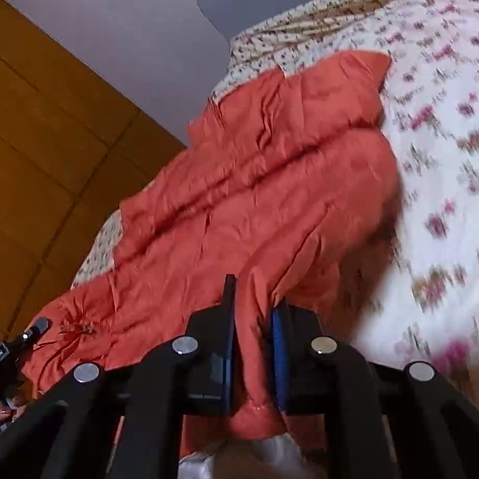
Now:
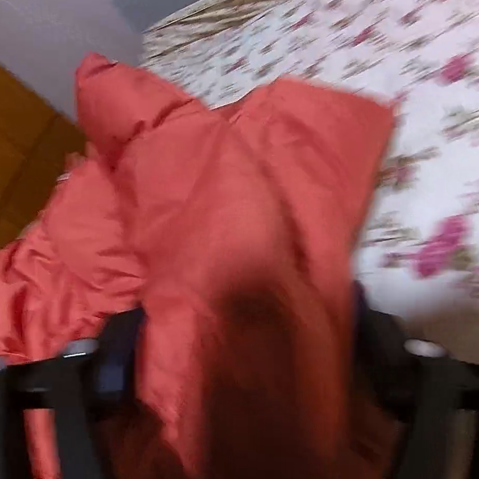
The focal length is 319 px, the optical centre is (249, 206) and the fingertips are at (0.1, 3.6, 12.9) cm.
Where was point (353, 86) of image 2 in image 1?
[440, 89]
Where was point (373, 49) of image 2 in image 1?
[451, 63]
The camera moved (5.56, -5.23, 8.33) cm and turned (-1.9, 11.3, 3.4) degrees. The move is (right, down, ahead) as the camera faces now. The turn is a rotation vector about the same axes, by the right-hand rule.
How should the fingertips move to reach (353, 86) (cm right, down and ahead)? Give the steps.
Match in image 1: (440, 89)
Lens distortion: too large to triangulate
Depth: about 22.0 cm
Right of the camera: about 7.9 cm
Down from the camera: about -9.1 cm
Offset = (right, down, depth) - fingertips = (7.9, -9.1, 22.0) - (0.1, 3.6, 12.9) = (7.8, -12.7, 9.1) cm
Between the fingers? no
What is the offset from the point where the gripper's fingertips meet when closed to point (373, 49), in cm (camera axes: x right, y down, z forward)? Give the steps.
Match in image 1: (451, 63)
Lens distortion: too large to triangulate
Depth: about 23.0 cm
Right of the camera: about 10.5 cm
Down from the camera: about -13.2 cm
Offset = (right, down, depth) - fingertips = (10.5, -13.2, 23.0) - (0.1, 3.6, 12.9) = (10.4, -16.8, 10.1) cm
Between the fingers? no
